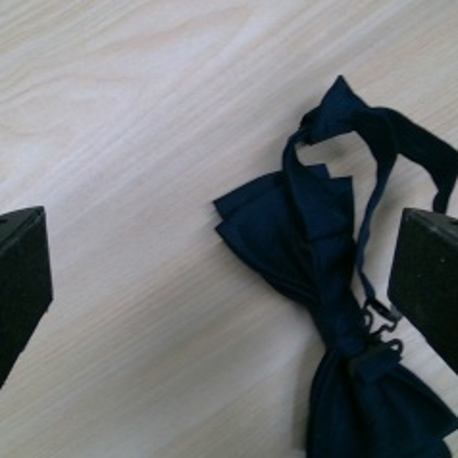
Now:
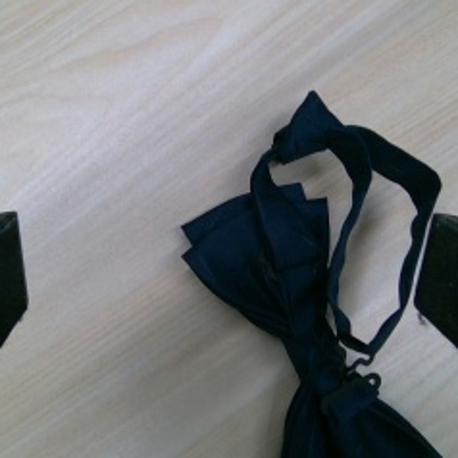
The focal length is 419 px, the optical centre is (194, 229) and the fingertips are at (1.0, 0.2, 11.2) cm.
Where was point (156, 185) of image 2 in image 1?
[188, 163]
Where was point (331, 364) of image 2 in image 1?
[358, 330]
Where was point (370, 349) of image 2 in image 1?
[394, 315]
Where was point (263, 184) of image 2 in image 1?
[292, 163]
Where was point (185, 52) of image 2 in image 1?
[216, 39]
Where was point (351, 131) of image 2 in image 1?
[378, 112]
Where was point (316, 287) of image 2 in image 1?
[344, 258]
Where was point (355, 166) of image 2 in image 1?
[380, 146]
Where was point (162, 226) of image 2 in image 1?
[194, 201]
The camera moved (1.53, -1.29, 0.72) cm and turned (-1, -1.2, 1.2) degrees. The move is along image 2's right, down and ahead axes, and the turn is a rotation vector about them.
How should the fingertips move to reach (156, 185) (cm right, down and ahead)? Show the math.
In image 1: (188, 163)
Lens distortion: small
With the camera's turn undone = (188, 163) rotated by (1, 1.2, -1.2) degrees = (195, 156)
Parallax in x = 195 - 156 = 39 px
Pixels from centre = 195 - 194 = 1 px
Depth = (focal length * move right - pixels from centre * move ahead) / parallax = (419 * 1.53 - 1 * 0.72) / 39 = (641.07 - 0.72) / 39 = 640.35 / 39 = 16.4 cm
Right of the camera = (x - centre x) * depth / focal length = (156 - 194) * 16.4 / 419 = -1.5 cm
Down from the camera = (y - centre y) * depth / focal length = (185 - 229) * 16.4 / 419 = -1.7 cm
From the fingertips = (right, down, depth) - fingertips = (-1.5, -1.7, 16.4) - (1.0, 0.2, 11.2) = (-2.5, -1.9, 5.2) cm
Is that point where the fingertips would close? no
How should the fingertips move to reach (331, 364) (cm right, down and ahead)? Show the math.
In image 1: (358, 330)
Lens distortion: small
With the camera's turn undone = (358, 330) rotated by (1, 1.2, -1.2) degrees = (370, 320)
Parallax in y = 320 - 364 = -44 px
Pixels from centre = 320 - 229 = 91 px
Depth = (focal length * move down - pixels from centre * move ahead) / parallax = (419 * (-1.29) - 91 * 0.72) / (-44) = (-540.51 - 65.52) / (-44) = -606.03 / (-44) = 13.8 cm
Right of the camera = (x - centre x) * depth / focal length = (331 - 194) * 13.8 / 419 = 4.5 cm
Down from the camera = (y - centre y) * depth / focal length = (364 - 229) * 13.8 / 419 = 4.4 cm
From the fingertips = (right, down, depth) - fingertips = (4.5, 4.4, 13.8) - (1.0, 0.2, 11.2) = (3.5, 4.2, 2.6) cm
Is that point where the fingertips would close? no
